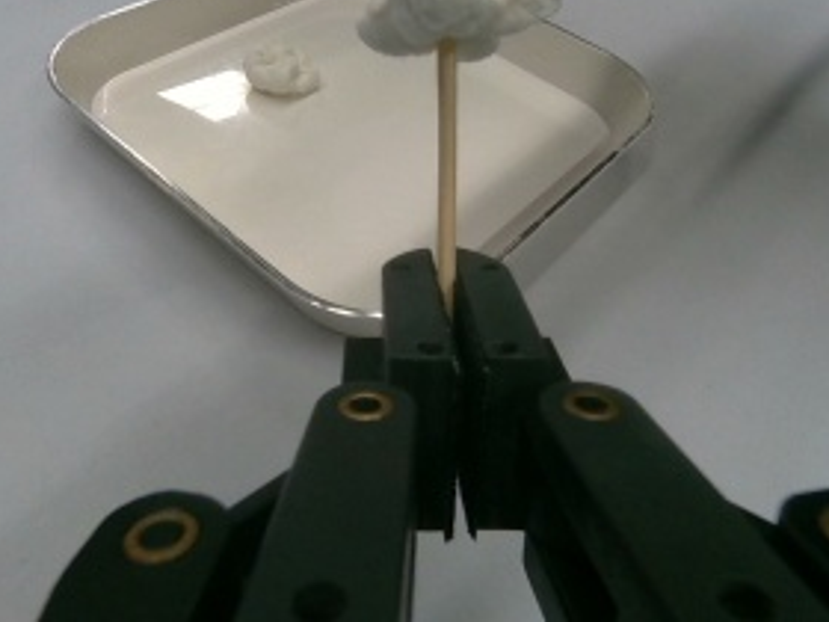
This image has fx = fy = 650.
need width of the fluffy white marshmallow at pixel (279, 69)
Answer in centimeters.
Just about 2 cm.
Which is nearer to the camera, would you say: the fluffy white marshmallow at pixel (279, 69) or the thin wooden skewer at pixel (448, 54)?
Closer: the thin wooden skewer
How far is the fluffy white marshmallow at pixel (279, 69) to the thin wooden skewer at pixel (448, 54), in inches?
Around 5 in, point to point.
